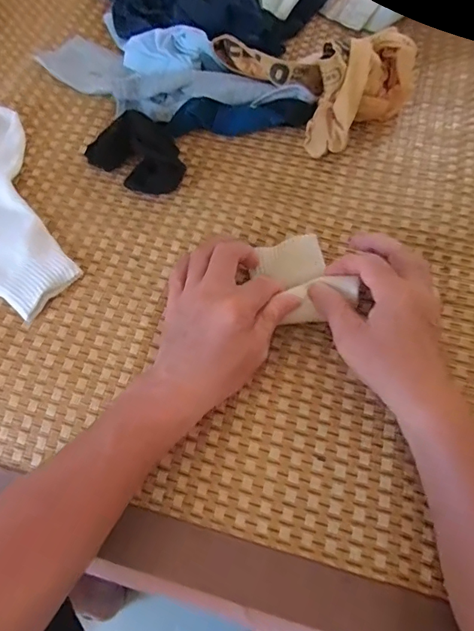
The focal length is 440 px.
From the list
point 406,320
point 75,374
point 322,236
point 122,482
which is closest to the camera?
point 122,482

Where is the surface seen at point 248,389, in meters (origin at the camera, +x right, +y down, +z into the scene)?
(0.010, 0.068, 0.403)

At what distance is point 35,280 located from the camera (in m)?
0.423

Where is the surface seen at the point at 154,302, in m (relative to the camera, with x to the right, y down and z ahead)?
(-0.081, -0.012, 0.431)

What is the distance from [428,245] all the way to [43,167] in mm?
428

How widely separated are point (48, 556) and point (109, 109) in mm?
477

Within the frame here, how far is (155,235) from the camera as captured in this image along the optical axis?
45.4 cm

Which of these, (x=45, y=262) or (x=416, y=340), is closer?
(x=416, y=340)

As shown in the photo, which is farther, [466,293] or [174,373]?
[466,293]

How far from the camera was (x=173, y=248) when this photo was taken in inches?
17.69

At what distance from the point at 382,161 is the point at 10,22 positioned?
1.778 ft

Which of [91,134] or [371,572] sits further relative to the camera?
[91,134]

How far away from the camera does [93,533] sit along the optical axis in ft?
1.016

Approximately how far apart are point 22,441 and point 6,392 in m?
0.048

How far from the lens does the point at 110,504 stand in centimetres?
31.8

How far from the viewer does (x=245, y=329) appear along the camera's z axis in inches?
14.08

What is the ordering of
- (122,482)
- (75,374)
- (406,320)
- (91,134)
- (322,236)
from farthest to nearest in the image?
(91,134), (322,236), (75,374), (406,320), (122,482)

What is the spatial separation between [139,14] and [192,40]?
0.393 feet

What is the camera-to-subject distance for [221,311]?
356 millimetres

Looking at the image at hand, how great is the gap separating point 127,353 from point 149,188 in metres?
0.189

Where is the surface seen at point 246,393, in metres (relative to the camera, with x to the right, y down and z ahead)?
(0.009, 0.071, 0.401)

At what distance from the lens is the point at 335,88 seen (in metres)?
0.462

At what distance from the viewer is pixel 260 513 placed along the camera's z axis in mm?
359
